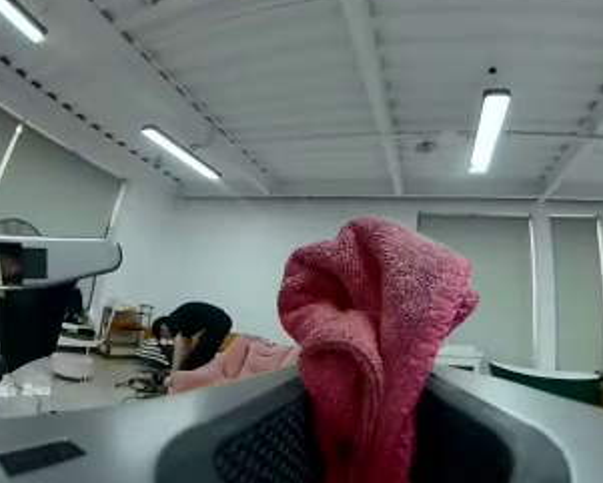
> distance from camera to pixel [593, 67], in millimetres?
About 1270 millimetres.
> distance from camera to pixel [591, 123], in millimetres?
About 1673 millimetres.
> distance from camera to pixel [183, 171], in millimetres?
About 4679 millimetres.
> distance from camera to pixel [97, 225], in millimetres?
About 4176 millimetres.
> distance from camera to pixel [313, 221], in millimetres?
About 4223 millimetres.
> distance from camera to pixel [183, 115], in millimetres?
About 2818 millimetres.
